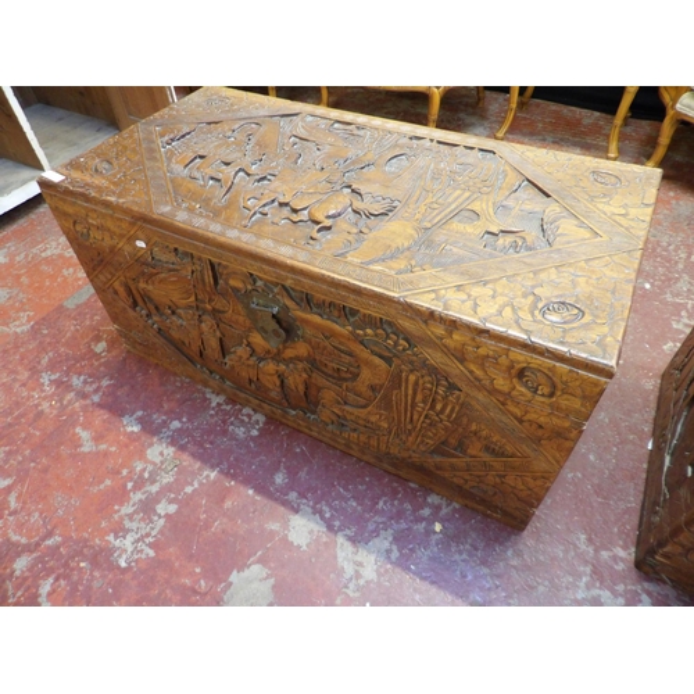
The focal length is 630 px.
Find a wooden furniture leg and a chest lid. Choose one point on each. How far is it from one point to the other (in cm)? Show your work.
Wooden furniture leg: at (619, 121), depth ~ 175.7 cm
Chest lid: at (396, 213), depth ~ 96.2 cm
Offset across the image ~ 80.2 cm
Depth offset = 175.7 - 96.2 = 79.5 cm
Distance = sqrt(offset across the image**2 + depth offset**2) = sqrt(80.2**2 + 79.5**2) = 112.9 cm
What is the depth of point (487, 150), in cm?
108.7
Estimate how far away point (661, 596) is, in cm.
92.5
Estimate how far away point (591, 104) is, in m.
2.103
